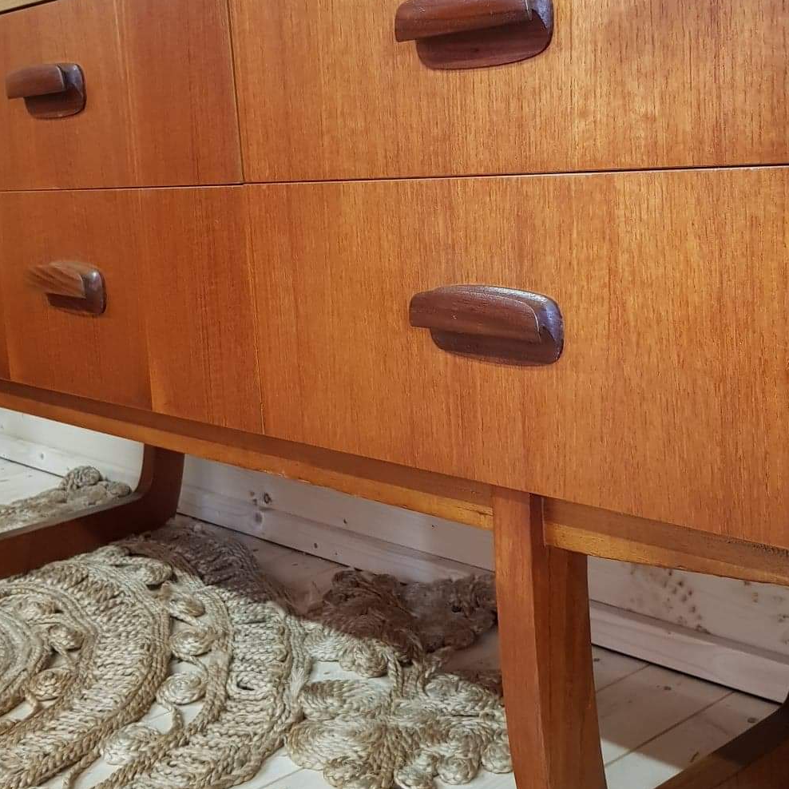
depth reading for the carved wooden handle at (493, 323): 104cm
